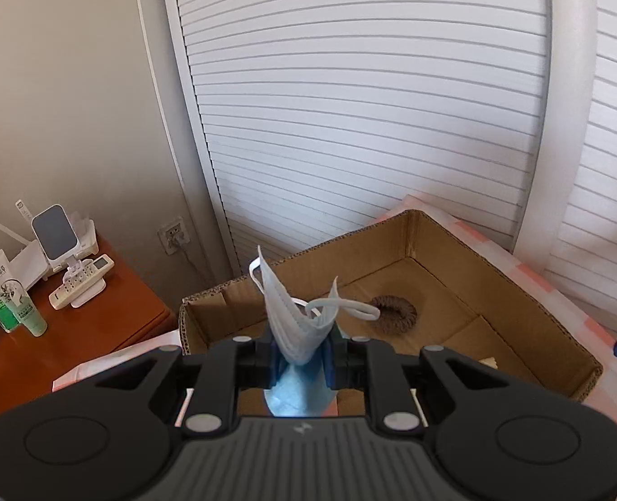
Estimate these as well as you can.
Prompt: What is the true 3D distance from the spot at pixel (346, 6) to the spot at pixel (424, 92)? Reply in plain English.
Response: distance from the spot at pixel (346, 6) to the spot at pixel (424, 92) is roughly 0.163 metres

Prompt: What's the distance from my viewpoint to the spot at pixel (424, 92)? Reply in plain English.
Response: The spot at pixel (424, 92) appears at a camera distance of 0.386 metres.

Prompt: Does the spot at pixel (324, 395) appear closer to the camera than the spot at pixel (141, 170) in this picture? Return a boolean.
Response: true

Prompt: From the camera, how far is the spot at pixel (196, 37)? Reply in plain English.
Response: The image puts the spot at pixel (196, 37) at a depth of 0.591 metres.

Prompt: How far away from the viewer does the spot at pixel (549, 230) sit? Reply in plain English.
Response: The camera sees the spot at pixel (549, 230) at a depth of 0.331 metres.

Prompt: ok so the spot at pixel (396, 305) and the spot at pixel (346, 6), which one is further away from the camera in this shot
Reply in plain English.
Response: When the spot at pixel (396, 305) and the spot at pixel (346, 6) are compared by camera distance, the farther is the spot at pixel (346, 6).

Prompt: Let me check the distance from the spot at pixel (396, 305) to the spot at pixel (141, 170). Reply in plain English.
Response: The real-world distance between the spot at pixel (396, 305) and the spot at pixel (141, 170) is approximately 0.712 metres.

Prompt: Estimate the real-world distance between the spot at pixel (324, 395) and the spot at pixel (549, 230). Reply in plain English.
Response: The spot at pixel (549, 230) lies at a distance from the spot at pixel (324, 395) of about 0.357 metres.

